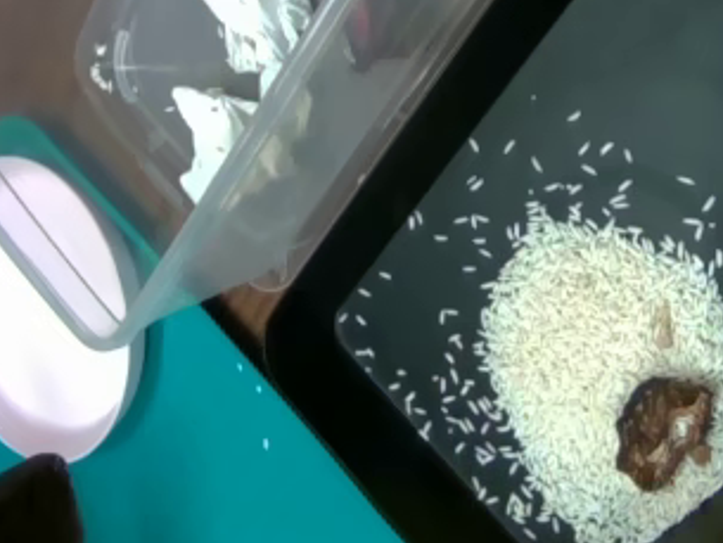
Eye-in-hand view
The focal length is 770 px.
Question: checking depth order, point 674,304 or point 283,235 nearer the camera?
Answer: point 674,304

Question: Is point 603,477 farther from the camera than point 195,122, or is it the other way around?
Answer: point 195,122

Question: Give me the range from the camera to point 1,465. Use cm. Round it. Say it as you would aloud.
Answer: fifty-seven centimetres

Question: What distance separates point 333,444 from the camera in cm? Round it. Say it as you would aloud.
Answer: thirty-seven centimetres

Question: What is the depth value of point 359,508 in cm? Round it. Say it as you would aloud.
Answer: thirty-nine centimetres

